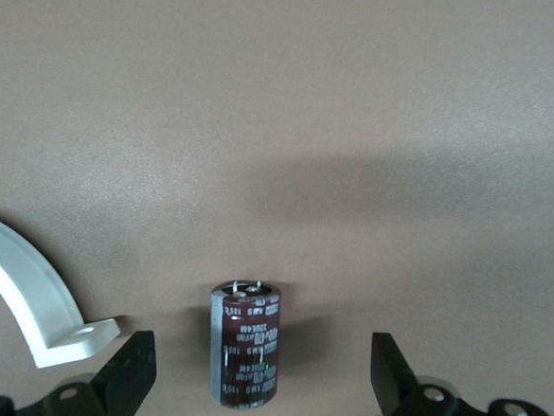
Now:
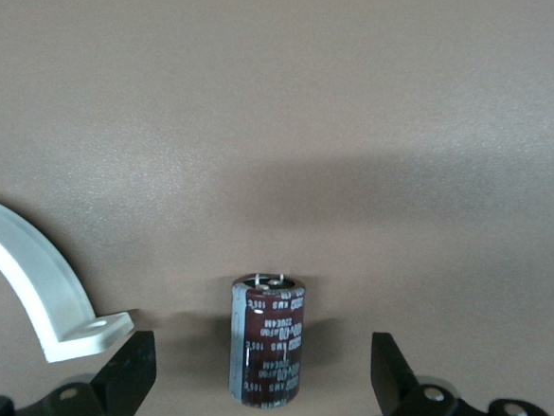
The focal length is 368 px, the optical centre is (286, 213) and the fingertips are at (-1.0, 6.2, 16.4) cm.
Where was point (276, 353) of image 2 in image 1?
[252, 357]
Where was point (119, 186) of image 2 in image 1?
[105, 198]
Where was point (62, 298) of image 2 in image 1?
[51, 306]
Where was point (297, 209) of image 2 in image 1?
[289, 211]
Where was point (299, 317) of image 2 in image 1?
[274, 323]
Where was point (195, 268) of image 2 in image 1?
[178, 276]
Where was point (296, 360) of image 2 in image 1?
[273, 363]
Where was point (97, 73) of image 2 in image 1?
[82, 91]
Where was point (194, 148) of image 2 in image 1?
[175, 161]
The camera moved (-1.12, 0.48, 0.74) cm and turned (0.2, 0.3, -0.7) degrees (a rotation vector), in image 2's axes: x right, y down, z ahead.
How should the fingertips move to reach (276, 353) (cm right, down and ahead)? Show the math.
In image 1: (252, 357)
Lens distortion: small
With the camera's turn undone = (252, 357) rotated by (-0.2, -0.3, 0.7) degrees = (248, 358)
Parallax in x = 248 − 276 = -28 px
Pixels from centre = 248 − 286 = -38 px
Depth = (focal length × move right − pixels from centre × move ahead) ÷ parallax = (368 × (-1.12) − (-38) × 0.74) ÷ (-28) = (-412.16 − (-28.12)) ÷ (-28) = -384.04 ÷ (-28) = 13.7 cm
Right of the camera = (x − centre x) × depth ÷ focal length = (276 − 286) × 13.7 ÷ 368 = -0.4 cm
Down from the camera = (y − centre y) × depth ÷ focal length = (353 − 213) × 13.7 ÷ 368 = 5.2 cm
From the fingertips = (right, down, depth) − fingertips = (-0.4, 5.2, 13.7) − (-1.0, 6.2, 16.4) = (0.6, -1.0, -2.7) cm
Would closing now pinch that exact spot? maybe
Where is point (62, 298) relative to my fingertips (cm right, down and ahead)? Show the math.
In image 1: (51, 306)
Lens distortion: small
With the camera's turn undone = (51, 306) rotated by (-0.2, -0.3, 0.7) degrees = (47, 305)
Parallax in x = 47 − 62 = -15 px
Pixels from centre = 47 − 286 = -239 px
Depth = (focal length × move right − pixels from centre × move ahead) ÷ parallax = (368 × (-1.12) − (-239) × 0.74) ÷ (-15) = (-412.16 − (-176.86)) ÷ (-15) = -235.3 ÷ (-15) = 15.7 cm
Right of the camera = (x − centre x) × depth ÷ focal length = (62 − 286) × 15.7 ÷ 368 = -9.6 cm
Down from the camera = (y − centre y) × depth ÷ focal length = (298 − 213) × 15.7 ÷ 368 = 3.6 cm
From the fingertips = (right, down, depth) − fingertips = (-9.6, 3.6, 15.7) − (-1.0, 6.2, 16.4) = (-8.6, -2.6, -0.7) cm
Would closing now pinch that exact spot? no
